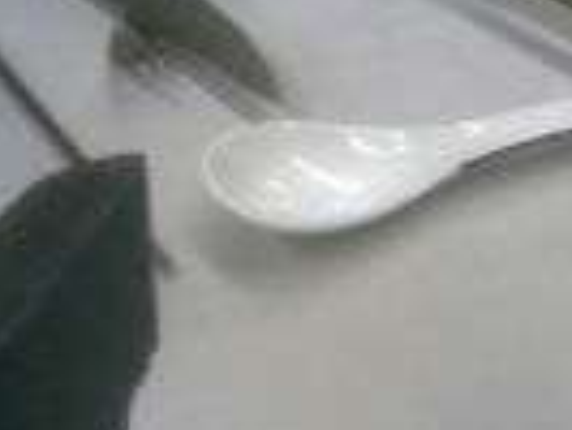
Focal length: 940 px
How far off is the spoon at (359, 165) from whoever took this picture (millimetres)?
267 millimetres
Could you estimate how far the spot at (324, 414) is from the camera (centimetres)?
21.9 centimetres
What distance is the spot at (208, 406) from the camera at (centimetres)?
22.7 centimetres
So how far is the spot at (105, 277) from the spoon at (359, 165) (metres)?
0.186 metres
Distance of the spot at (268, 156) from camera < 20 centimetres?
Nope
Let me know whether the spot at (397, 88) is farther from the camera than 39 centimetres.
Nope
